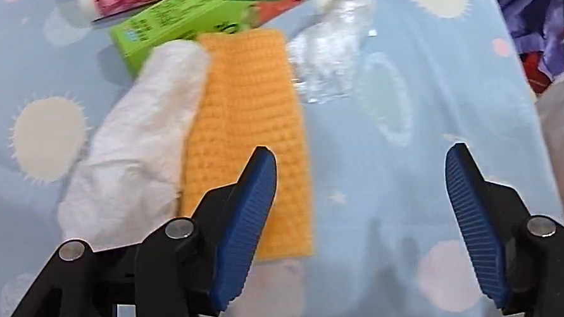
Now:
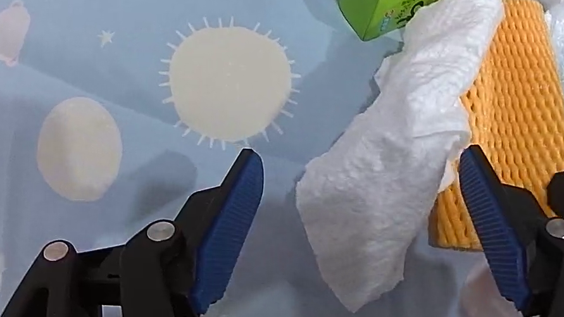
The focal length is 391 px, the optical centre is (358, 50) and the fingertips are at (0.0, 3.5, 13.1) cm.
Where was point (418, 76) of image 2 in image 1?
[106, 122]
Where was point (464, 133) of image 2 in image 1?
[141, 161]
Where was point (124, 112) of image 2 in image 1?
out of view
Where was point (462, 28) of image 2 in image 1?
[148, 77]
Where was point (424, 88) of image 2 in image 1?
[104, 130]
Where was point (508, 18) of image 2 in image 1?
[238, 52]
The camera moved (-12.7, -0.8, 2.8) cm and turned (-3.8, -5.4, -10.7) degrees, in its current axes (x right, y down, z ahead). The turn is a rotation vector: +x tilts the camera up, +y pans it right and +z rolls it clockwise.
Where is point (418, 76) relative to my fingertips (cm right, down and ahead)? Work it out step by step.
In image 1: (106, 122)
Lens distortion: too large to triangulate
Depth by eye ≈ 13.6 cm
Right of the camera = (x − centre x) × depth / focal length = (418 − 358) × 13.6 / 391 = 2.1 cm
Down from the camera = (y − centre y) × depth / focal length = (76 − 50) × 13.6 / 391 = 0.9 cm
From the fingertips = (right, down, depth) − fingertips = (2.1, 0.9, 13.6) − (0.0, 3.5, 13.1) = (2.1, -2.6, 0.5) cm
Between the fingers? no
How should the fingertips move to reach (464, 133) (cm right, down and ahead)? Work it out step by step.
In image 1: (141, 161)
Lens distortion: too large to triangulate
Depth by eye ≈ 12.9 cm
Right of the camera ≈ 3.7 cm
Down from the camera ≈ 2.9 cm
From the fingertips = (right, down, depth) − fingertips = (3.7, 2.9, 12.9) − (0.0, 3.5, 13.1) = (3.7, -0.6, -0.2) cm
Between the fingers? maybe
